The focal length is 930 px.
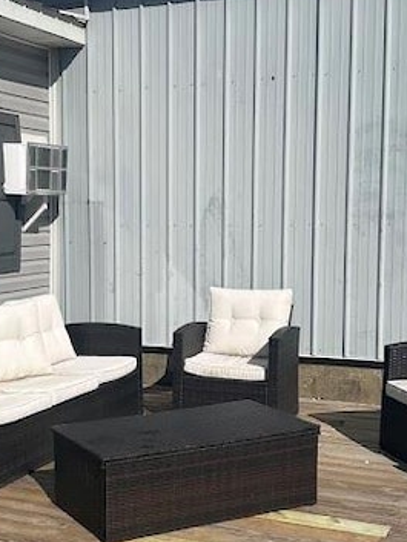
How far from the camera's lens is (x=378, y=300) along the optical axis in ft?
22.1

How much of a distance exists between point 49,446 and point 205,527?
53.7 inches

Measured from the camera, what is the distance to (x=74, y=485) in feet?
13.7

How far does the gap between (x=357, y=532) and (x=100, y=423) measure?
130 cm

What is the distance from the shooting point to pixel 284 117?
6915 mm

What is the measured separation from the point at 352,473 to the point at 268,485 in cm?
91

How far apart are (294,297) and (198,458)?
300 centimetres

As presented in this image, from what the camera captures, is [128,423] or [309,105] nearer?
[128,423]

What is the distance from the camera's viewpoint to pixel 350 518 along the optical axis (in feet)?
14.2

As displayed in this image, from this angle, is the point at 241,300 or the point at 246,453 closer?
the point at 246,453

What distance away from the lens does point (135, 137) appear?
24.0 ft

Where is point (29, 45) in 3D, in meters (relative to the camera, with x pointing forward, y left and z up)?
(7.24, 1.36, 1.76)

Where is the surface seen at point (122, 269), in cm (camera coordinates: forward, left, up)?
(743, 66, 1)

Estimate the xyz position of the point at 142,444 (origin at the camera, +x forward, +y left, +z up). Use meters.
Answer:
(4.11, 0.27, -0.78)

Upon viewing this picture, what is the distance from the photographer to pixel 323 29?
6.77 metres

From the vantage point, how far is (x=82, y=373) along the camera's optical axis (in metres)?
5.68

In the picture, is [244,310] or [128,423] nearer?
[128,423]

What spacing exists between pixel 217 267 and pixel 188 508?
324 centimetres

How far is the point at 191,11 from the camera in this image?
7.09 metres

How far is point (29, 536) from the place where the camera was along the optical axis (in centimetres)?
397

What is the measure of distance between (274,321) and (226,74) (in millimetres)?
1917
